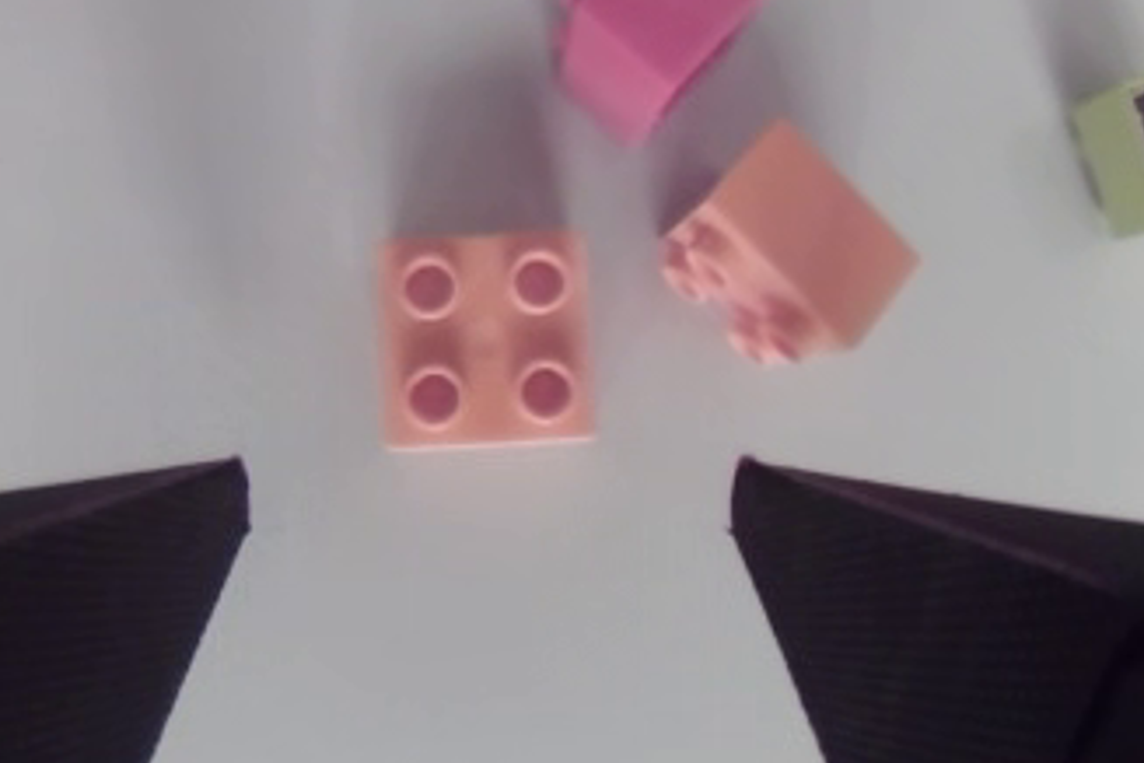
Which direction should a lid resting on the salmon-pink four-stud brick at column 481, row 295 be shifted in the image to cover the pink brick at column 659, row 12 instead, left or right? right
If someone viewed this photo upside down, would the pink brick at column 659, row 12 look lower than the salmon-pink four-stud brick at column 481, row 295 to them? yes
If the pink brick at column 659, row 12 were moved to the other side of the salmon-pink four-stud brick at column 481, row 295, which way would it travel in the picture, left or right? left
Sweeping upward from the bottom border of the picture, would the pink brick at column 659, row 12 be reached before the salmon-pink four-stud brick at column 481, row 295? no
